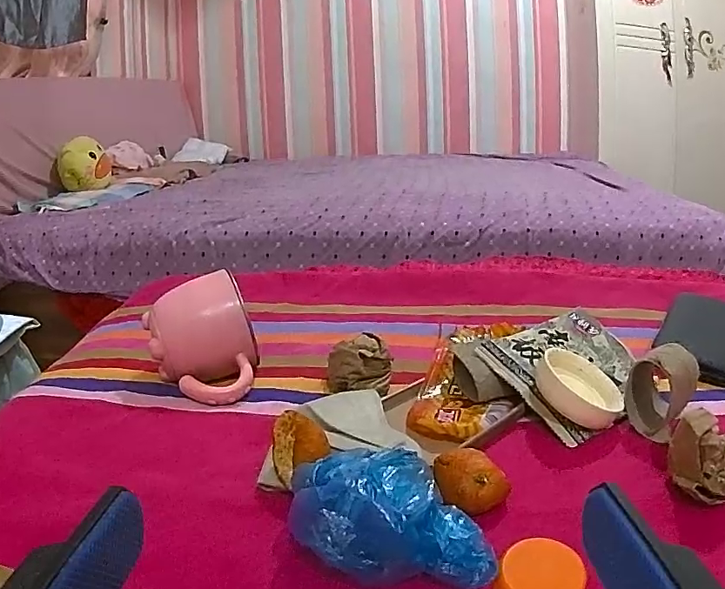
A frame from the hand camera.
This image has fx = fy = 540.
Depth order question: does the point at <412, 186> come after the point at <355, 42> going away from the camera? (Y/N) N.
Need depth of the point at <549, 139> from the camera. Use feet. 9.4
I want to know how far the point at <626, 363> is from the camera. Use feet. 1.2
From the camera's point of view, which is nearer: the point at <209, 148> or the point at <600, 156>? point at <600, 156>
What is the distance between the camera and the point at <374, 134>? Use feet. 9.9
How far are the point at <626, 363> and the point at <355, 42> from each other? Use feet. 9.6
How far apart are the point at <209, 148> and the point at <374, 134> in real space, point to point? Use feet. 3.1
